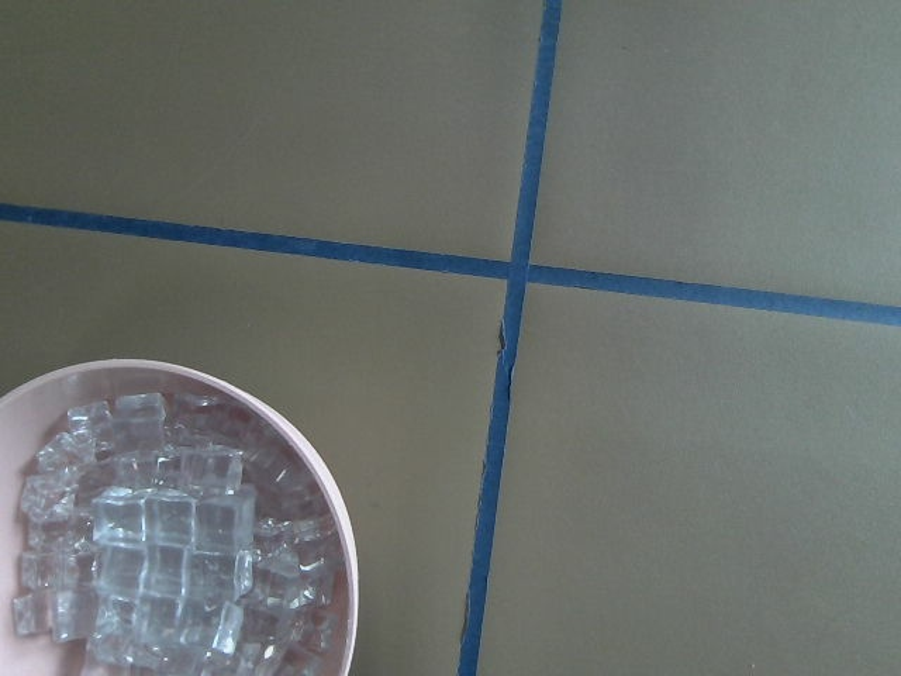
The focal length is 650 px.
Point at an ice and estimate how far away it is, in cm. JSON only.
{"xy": [33, 611], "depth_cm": 32.4}
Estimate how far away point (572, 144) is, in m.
0.368
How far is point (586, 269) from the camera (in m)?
0.365
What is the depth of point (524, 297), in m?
0.367
